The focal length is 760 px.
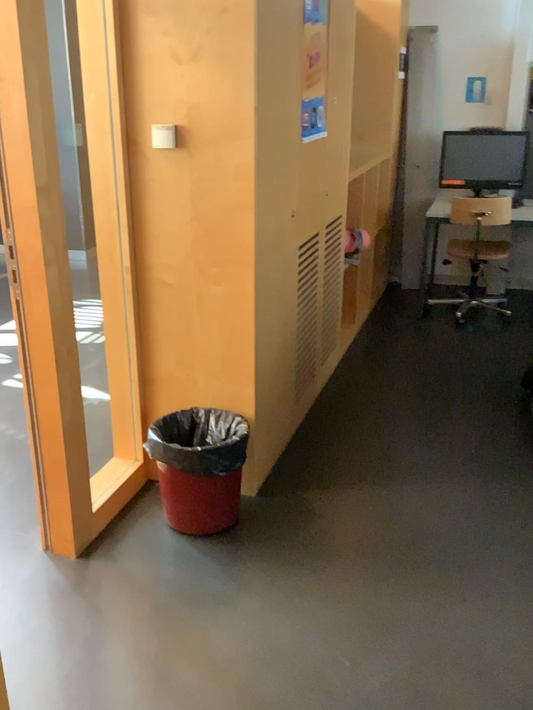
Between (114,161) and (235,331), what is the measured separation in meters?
0.75

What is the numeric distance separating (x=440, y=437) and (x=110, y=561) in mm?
1688

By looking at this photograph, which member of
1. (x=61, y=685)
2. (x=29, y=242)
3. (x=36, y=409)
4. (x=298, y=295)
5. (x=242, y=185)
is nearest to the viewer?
(x=61, y=685)

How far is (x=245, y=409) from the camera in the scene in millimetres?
2896

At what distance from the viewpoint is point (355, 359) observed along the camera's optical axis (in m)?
4.53

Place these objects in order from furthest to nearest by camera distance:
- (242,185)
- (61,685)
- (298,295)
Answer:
(298,295) > (242,185) > (61,685)

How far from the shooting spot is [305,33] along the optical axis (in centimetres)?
315

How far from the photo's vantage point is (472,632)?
88.9 inches

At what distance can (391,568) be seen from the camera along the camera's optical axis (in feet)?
8.39

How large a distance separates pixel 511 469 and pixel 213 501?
1.35 m

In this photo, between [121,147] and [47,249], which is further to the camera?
[121,147]

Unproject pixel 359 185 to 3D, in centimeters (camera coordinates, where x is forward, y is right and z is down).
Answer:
(490, 59, -108)

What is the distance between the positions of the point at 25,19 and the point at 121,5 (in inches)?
21.7

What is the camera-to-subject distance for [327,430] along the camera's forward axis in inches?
142

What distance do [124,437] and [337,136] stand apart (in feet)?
5.76

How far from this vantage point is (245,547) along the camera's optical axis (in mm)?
2672

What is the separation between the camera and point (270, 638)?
7.26ft

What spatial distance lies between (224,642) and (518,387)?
95.7 inches

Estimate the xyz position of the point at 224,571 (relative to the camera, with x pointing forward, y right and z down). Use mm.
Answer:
(2529, -142, 734)

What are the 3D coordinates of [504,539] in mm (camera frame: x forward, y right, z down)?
(2733, 857, 668)

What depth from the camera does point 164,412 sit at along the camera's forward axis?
3.00 metres

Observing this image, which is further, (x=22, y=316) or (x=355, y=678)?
(x=22, y=316)
